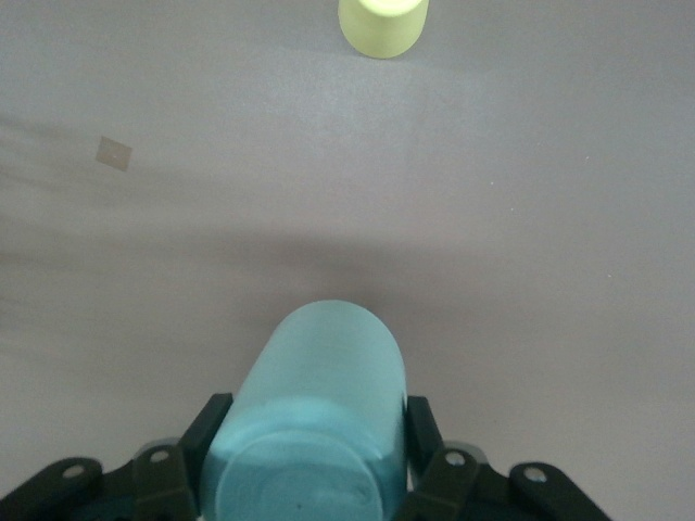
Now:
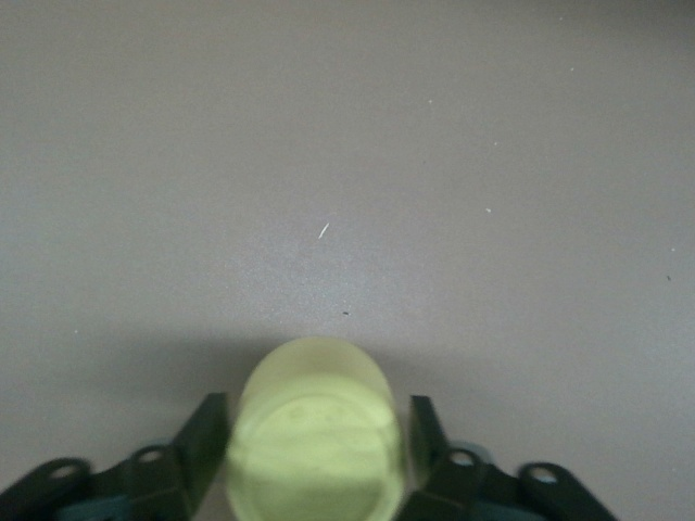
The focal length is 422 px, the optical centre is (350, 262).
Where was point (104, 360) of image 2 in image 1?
out of view
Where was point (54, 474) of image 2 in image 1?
on the gripper
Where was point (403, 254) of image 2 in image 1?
out of view
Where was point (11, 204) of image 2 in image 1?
out of view
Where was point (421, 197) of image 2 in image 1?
out of view
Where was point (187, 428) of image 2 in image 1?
on the gripper
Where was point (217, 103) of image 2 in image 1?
out of view
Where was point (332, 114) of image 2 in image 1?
out of view
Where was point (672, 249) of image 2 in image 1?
out of view
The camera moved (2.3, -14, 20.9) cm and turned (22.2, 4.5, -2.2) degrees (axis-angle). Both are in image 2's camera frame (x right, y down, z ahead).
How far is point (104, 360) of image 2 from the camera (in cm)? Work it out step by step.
Match in image 1: out of view, so can't triangulate
Depth ≈ 20.6 cm
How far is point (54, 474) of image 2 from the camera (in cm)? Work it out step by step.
Match in image 1: it moves with the camera, so can't triangulate
Depth ≈ 9.9 cm
